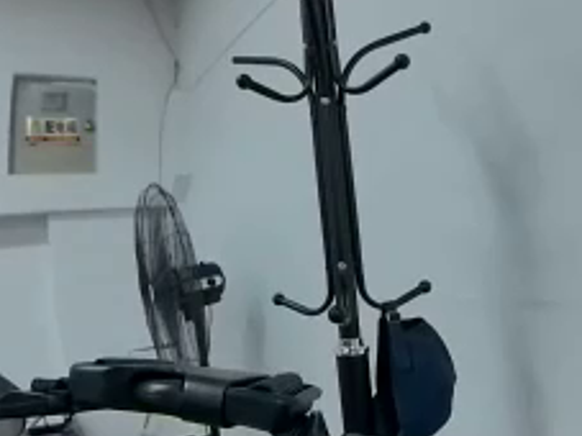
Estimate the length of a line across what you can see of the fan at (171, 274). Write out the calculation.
Actual size ≈ 33.2 cm
Endpoints: (138, 279), (220, 269)
Size in the image = √((220 − 138)² + (279 − 269)²) = 83 px
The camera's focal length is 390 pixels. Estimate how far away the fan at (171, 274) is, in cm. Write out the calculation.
Depth = focal length × actual size / size in the image = 390 × 33.2 / 83 = 156.0 cm
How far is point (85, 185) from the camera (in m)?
2.06
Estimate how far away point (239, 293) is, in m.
1.84
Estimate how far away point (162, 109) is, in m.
2.38
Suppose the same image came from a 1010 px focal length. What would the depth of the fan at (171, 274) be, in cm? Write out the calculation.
Depth = focal length × actual size / size in the image = 1010 × 33.2 / 83 = 404.0 cm
